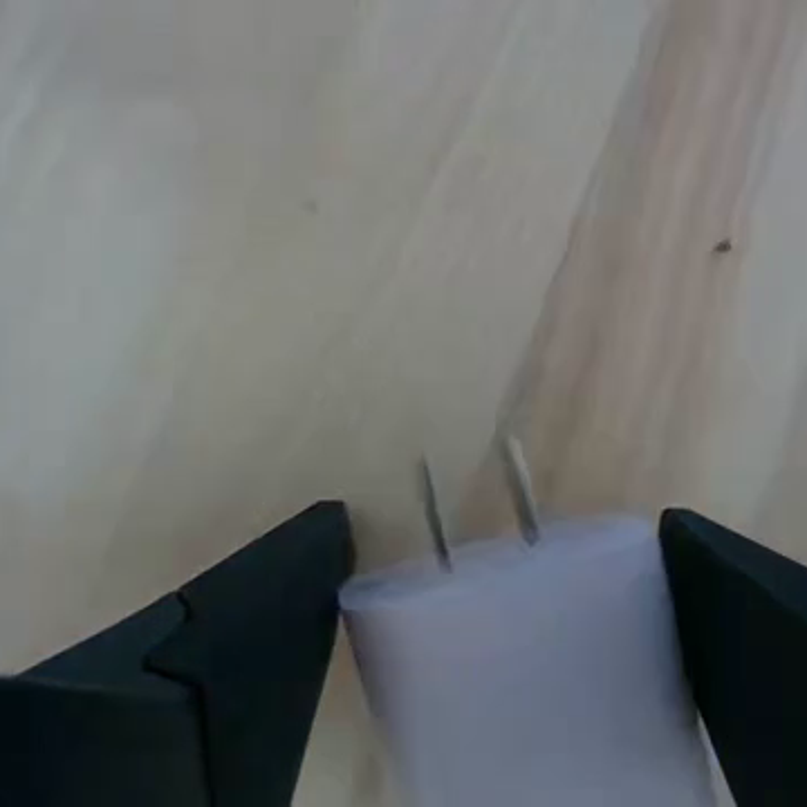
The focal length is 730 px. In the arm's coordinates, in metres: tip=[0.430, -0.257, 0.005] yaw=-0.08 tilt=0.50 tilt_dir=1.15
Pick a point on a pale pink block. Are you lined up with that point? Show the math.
Pale pink block: pixel (525, 639)
Where the gripper would land: (497, 537)
Gap right in the picture ≈ -0.003 m
Gap up in the picture ≈ -0.010 m
Picture right, in the arm's axes = (cos(yaw), sin(yaw)) = (cos(-0.08), sin(-0.08)) = (0.997, -0.080)
Picture up, in the arm's axes = (-sin(yaw), cos(yaw)) = (0.080, 0.997)
Move = gap right · picture right + gap up · picture up = -0.003 · (0.997, -0.080) + (-0.010) · (0.080, 0.997) = (-0.004, -0.010) m
Goal = tip + move = (0.430, -0.257) + (-0.004, -0.010) = (0.426, -0.267) m
Length of the move = √((-0.004)² + (-0.010)²) = 0.011 m
Lined up (within 0.02 m)? 0.011 < 0.02, so yes
